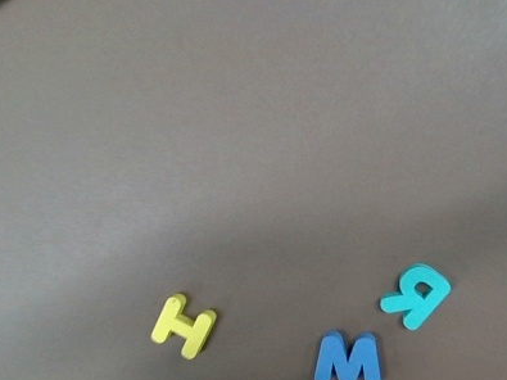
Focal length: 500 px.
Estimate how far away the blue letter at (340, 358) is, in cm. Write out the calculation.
Real size ≈ 3.4 cm
Endpoints: (318, 357), (378, 360)
Size in pixels = √((378 − 318)² + (360 − 357)²) = 60 px
Depth = focal length × real size / size in pixels = 500 × 3.4 / 60 = 28.3 cm
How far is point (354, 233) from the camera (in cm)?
27.5
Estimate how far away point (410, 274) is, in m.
0.270
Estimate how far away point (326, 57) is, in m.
0.255
